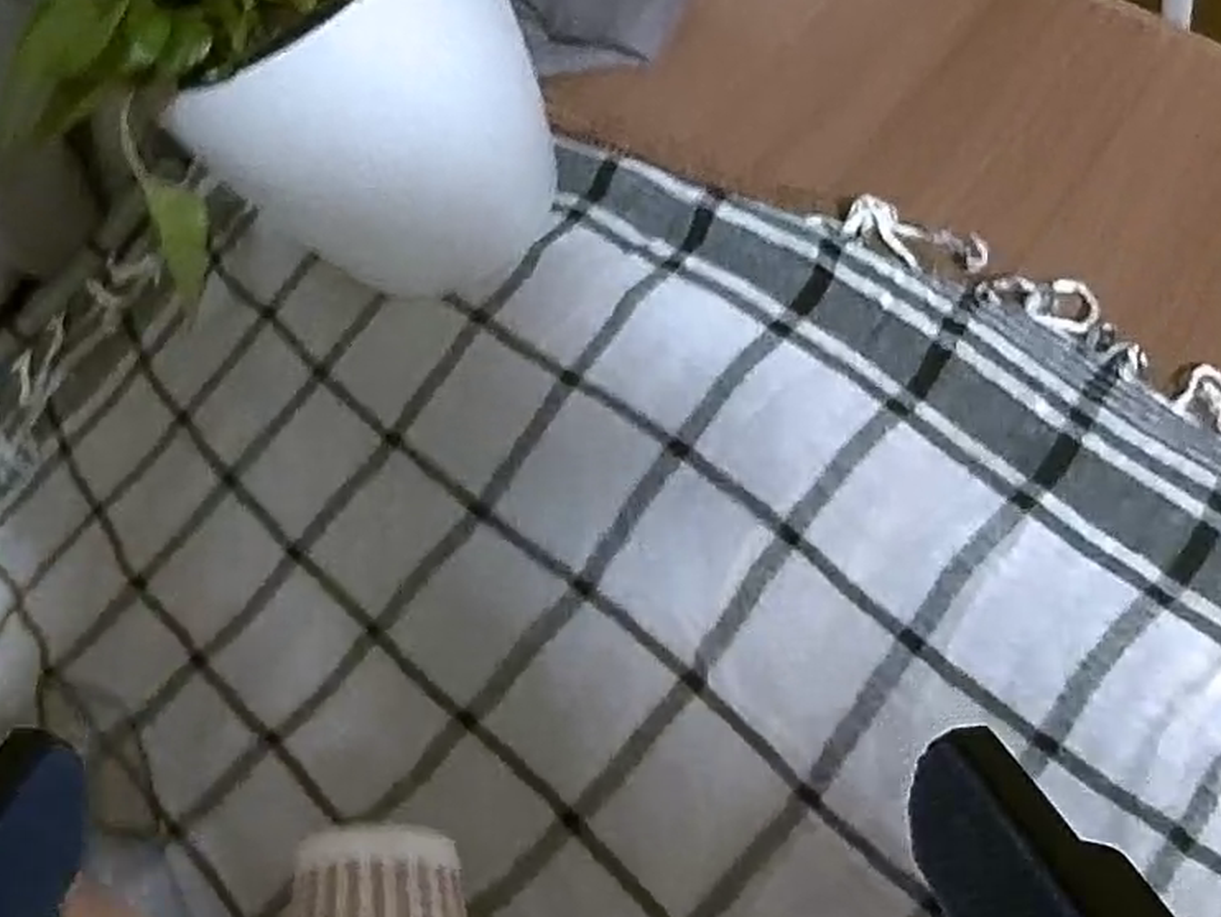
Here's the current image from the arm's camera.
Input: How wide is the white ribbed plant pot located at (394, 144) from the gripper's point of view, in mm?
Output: Maybe 120 millimetres.
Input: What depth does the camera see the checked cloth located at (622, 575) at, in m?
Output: Approximately 0.340 metres.
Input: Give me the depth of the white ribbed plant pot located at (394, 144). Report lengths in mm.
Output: Depth: 344 millimetres.
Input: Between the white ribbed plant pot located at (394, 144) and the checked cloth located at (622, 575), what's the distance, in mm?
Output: That's roughly 169 millimetres.
